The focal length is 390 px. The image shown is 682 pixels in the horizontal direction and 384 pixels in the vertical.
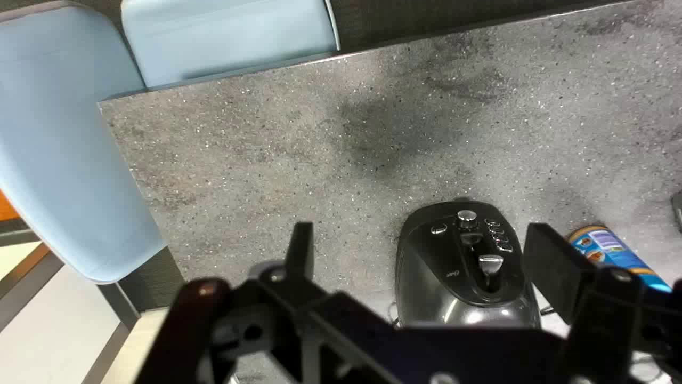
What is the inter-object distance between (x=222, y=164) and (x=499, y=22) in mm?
380

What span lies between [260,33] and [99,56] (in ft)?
0.74

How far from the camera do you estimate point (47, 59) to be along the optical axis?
1.533 ft

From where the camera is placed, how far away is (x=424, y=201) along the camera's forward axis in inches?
21.83

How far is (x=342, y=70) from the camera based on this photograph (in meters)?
0.47

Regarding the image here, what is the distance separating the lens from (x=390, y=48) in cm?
45.4

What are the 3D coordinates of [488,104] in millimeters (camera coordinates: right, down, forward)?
(180, -111, 489)

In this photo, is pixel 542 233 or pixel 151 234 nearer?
pixel 542 233

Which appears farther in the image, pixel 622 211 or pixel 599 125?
pixel 622 211

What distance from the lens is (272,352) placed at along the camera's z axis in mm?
115

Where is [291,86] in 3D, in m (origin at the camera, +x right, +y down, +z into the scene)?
(-0.064, -0.129, 0.474)

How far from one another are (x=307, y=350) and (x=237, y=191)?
0.47 metres

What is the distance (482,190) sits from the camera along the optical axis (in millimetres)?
550

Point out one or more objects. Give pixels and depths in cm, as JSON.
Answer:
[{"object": "bottle", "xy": [607, 247], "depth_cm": 53.6}]

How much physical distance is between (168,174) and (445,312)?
39.7 centimetres

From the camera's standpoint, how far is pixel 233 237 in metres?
0.58

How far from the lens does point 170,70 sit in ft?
1.64

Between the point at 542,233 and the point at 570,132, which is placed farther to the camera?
the point at 570,132
